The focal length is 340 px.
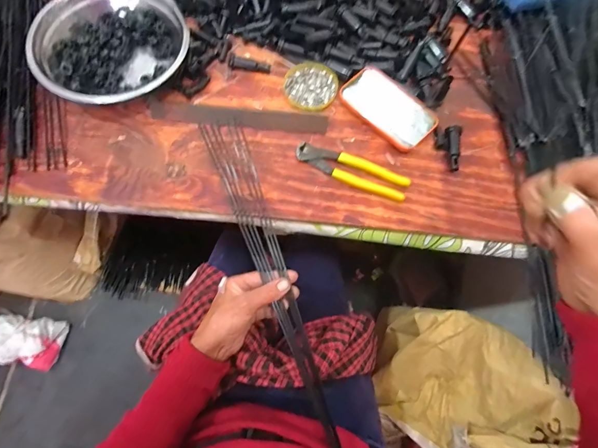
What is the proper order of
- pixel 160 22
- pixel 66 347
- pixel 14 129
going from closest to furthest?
pixel 14 129 → pixel 160 22 → pixel 66 347

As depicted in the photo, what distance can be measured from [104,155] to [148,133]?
71 millimetres

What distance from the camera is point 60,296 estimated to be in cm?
110.0

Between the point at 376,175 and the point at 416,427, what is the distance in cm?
51.8

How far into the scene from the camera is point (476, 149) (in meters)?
0.509

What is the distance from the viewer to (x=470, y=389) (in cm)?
64.8

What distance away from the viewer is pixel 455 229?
480mm

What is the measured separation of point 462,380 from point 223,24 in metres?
0.785

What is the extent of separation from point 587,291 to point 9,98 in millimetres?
733

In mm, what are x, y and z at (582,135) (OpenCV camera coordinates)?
(399, -125, 481)

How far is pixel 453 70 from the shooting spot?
564mm

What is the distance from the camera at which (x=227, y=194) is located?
476 millimetres

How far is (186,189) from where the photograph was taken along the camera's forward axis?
479mm

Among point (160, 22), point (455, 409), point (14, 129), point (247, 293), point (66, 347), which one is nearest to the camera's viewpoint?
point (247, 293)

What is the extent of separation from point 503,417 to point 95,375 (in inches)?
46.58

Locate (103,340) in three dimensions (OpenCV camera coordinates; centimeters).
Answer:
(-66.8, 39.6, 112.8)

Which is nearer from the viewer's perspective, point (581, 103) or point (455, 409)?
point (581, 103)

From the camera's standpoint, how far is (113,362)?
1128 mm

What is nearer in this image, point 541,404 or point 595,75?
point 595,75

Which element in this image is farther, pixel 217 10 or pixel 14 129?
pixel 217 10

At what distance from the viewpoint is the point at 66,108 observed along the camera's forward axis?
1.681 feet

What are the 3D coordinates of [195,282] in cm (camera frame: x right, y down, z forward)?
(-20.7, 11.7, 66.3)

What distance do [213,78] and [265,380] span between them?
0.461m
